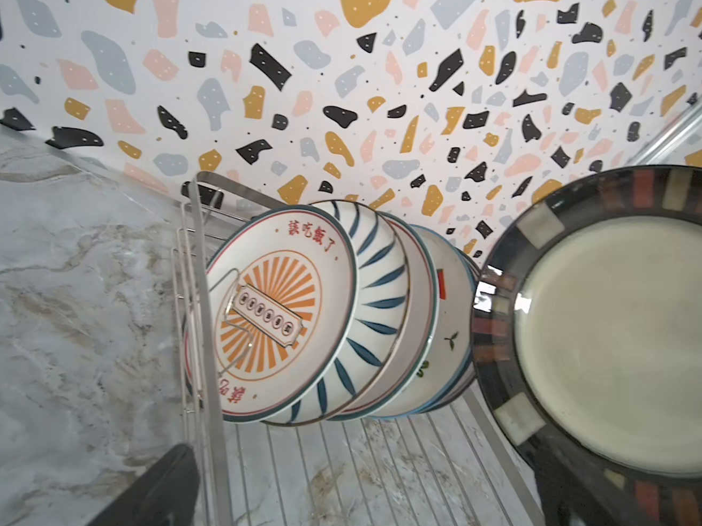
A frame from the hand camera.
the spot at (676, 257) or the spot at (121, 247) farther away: The spot at (121, 247)
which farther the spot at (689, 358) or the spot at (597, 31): The spot at (597, 31)
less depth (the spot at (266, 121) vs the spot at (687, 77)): The spot at (266, 121)
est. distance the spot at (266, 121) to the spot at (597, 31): 20 inches
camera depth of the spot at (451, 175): 25 inches
